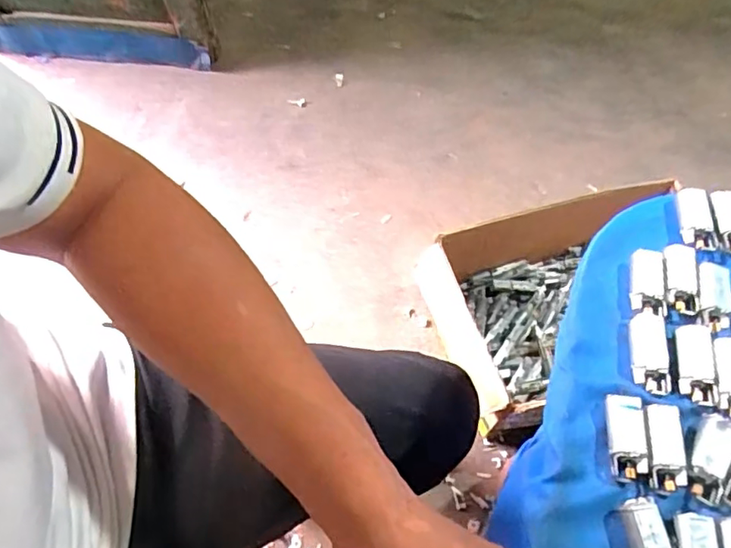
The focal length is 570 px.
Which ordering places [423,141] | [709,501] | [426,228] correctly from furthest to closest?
[423,141], [426,228], [709,501]

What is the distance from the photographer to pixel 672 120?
50.52 inches

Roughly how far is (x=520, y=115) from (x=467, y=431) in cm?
103.4

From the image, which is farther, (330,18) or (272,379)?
(330,18)

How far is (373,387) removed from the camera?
1.633 feet

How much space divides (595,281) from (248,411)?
23.9cm

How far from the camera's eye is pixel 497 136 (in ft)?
4.365

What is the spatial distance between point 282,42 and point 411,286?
80.1 centimetres

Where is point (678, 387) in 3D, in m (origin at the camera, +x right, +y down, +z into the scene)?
(0.184, 0.067, 0.337)

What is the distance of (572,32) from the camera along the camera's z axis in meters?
1.471

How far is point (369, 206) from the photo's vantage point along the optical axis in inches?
46.68

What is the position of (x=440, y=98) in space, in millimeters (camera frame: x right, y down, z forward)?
(180, -423, 1374)

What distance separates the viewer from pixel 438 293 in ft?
3.008

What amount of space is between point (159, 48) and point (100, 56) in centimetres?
16.2

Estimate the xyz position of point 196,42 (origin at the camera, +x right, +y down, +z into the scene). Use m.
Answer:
(-0.389, -0.534, 1.315)

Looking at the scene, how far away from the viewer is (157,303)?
0.938 feet

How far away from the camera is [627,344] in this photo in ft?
1.159

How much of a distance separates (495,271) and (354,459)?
83.1 cm

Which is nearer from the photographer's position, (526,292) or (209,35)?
(526,292)

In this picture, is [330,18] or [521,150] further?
[330,18]

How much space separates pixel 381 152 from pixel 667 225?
919mm

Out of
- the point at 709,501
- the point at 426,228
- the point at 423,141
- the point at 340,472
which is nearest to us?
the point at 340,472

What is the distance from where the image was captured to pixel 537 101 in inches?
54.43
